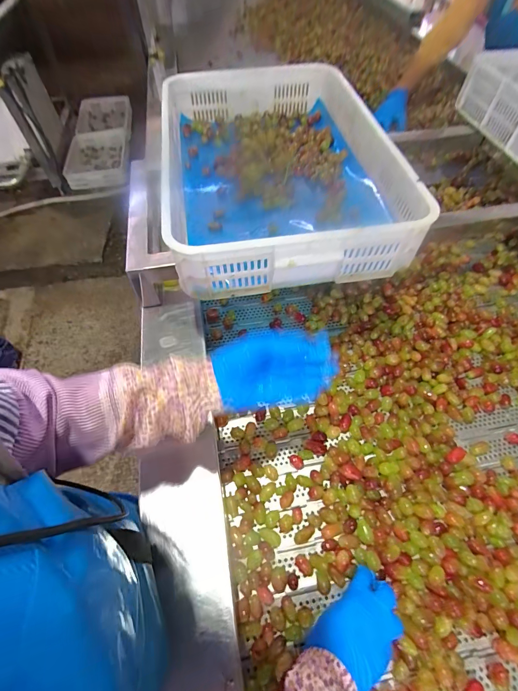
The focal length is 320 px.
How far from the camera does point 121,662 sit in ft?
0.63

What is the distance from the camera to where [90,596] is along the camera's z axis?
0.18 m

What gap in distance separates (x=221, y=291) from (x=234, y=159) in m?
0.39

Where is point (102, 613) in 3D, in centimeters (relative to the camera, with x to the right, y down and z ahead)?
(-9.2, 15.7, 18.8)

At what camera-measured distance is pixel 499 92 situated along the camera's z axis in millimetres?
688

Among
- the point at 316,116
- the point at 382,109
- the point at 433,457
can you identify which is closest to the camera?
the point at 433,457

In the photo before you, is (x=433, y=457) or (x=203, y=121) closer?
(x=433, y=457)

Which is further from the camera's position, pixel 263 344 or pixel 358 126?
pixel 358 126

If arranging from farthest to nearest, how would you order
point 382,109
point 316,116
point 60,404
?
point 382,109 → point 316,116 → point 60,404

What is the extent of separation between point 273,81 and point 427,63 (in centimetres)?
64.6

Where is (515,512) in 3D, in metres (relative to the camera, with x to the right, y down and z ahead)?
(0.394, 0.257, 0.494)

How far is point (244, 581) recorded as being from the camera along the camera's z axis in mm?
448

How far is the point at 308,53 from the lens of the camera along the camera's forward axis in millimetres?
1287

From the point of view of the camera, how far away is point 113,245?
2.32 meters

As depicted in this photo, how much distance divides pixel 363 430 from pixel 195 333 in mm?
359

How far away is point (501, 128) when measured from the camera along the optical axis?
72.1cm

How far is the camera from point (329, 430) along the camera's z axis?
0.56 metres

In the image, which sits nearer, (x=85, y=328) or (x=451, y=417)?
(x=451, y=417)

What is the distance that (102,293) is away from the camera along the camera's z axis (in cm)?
189.9

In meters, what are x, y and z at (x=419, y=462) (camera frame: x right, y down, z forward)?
(0.265, 0.193, 0.529)

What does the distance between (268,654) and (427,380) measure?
482mm

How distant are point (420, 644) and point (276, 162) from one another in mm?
831

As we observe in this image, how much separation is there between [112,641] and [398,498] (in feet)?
1.44
